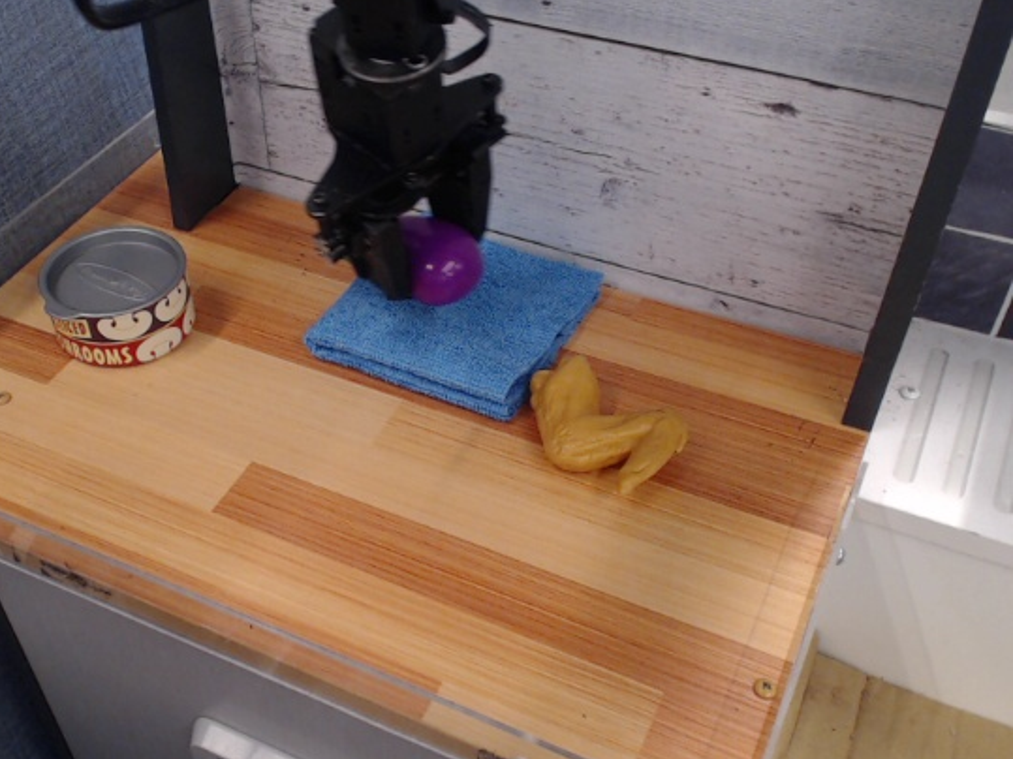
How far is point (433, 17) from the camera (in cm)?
40.7
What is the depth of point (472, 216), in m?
0.499
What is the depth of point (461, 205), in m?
0.500
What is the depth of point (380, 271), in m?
0.473
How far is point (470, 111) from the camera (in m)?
0.463
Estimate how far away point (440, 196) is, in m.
0.508
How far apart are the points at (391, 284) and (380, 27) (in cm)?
11.3
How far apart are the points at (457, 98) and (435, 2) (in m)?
0.075
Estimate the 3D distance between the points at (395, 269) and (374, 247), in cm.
2.1
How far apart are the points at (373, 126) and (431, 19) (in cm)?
4.9
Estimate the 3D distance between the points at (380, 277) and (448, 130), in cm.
6.5
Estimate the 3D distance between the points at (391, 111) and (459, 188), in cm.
7.3
